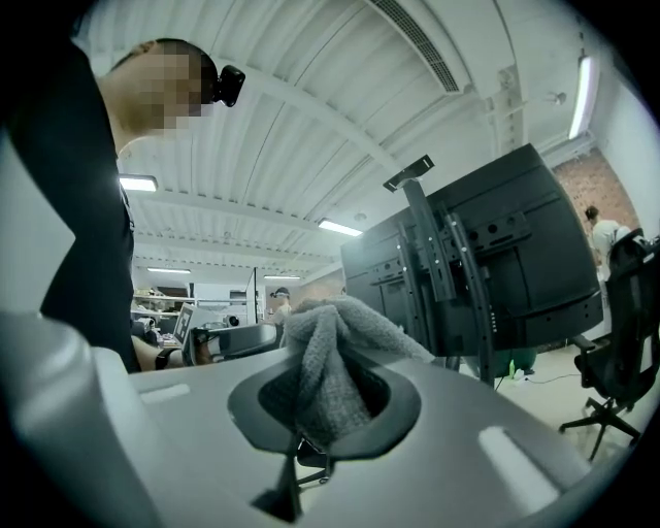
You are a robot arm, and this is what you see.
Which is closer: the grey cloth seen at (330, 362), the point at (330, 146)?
the grey cloth seen at (330, 362)
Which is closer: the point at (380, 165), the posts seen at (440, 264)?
the posts seen at (440, 264)
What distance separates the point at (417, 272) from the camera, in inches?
21.8in
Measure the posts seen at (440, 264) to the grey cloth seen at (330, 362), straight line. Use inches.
22.4in
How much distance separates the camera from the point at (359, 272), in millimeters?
933mm
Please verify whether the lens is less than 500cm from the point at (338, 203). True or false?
true
